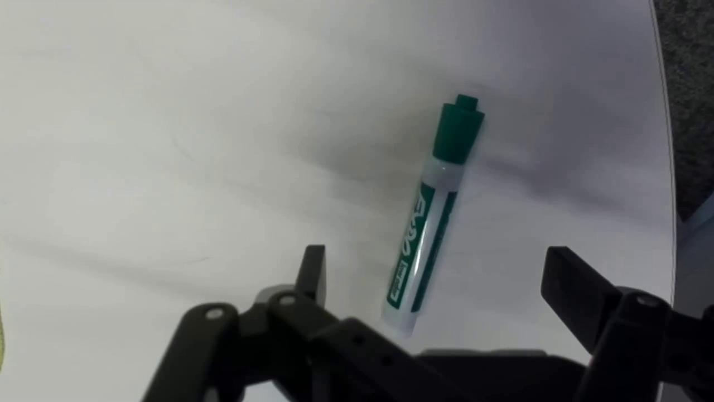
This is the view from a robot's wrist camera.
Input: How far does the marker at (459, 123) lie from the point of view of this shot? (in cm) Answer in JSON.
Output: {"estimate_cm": 17.9}
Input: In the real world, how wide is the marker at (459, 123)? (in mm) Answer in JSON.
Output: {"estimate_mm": 18}
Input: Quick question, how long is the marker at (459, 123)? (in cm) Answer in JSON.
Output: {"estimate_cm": 12.0}
